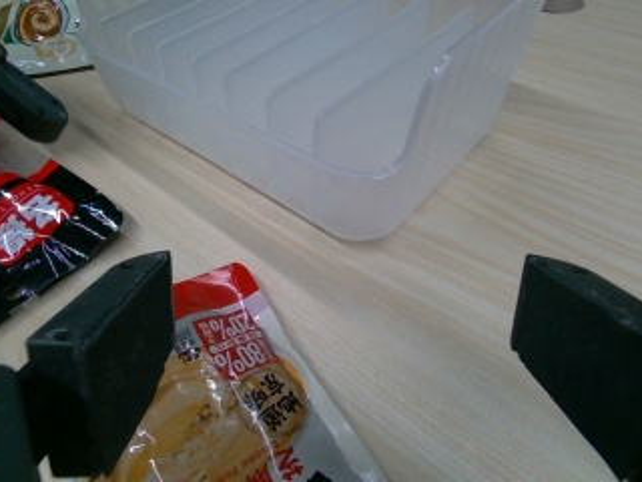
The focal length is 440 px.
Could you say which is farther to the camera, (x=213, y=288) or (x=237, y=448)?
(x=213, y=288)

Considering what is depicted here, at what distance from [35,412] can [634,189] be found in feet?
0.874

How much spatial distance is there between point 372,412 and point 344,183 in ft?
0.285

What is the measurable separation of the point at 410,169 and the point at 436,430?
9.6 centimetres

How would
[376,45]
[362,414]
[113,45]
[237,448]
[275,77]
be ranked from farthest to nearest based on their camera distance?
[376,45], [113,45], [275,77], [362,414], [237,448]

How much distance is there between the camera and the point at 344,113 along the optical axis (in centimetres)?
17.5

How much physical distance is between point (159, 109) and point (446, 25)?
177mm

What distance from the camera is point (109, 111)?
287mm

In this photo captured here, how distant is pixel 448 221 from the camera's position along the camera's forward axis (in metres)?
0.217

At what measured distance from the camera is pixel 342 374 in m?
0.168

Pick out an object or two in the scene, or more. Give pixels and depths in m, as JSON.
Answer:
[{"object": "orange packet", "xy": [221, 422], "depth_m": 0.140}]

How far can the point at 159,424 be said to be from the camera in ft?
0.453

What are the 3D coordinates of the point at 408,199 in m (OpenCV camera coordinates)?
(0.038, -0.018, 0.195)

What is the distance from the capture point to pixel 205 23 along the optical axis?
0.239 meters

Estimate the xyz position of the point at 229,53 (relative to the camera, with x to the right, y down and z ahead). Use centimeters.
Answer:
(-4.5, -9.3, 21.4)

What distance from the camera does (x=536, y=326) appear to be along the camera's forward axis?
0.303 feet

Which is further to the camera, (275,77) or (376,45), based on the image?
(376,45)

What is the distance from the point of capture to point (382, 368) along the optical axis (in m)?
0.169
